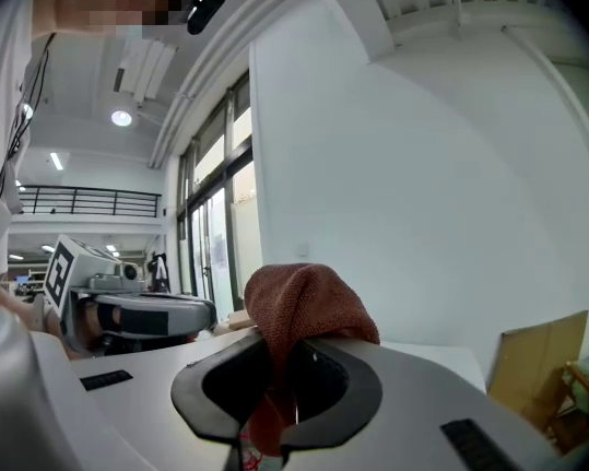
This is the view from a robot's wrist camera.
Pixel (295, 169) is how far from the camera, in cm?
About 111cm

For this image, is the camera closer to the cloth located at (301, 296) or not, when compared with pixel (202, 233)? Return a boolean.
True

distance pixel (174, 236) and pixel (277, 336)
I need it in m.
About 4.65m

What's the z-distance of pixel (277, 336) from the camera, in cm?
About 8cm

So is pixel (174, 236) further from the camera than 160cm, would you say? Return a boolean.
True

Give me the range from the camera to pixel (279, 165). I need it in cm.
About 121cm

